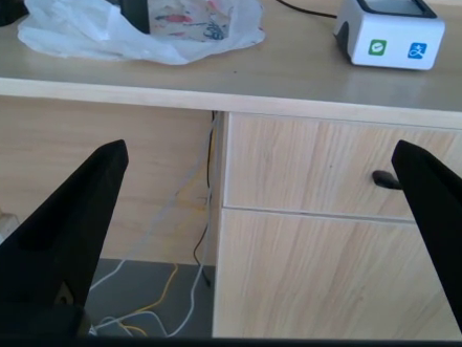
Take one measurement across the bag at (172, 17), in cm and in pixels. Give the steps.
True span ≈ 28.2 cm
Edges: (27, 17), (261, 17)
Span in pixels = 261 - 27 = 234 px
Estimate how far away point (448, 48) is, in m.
0.46
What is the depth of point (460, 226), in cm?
9.1
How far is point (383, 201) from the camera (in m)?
0.41
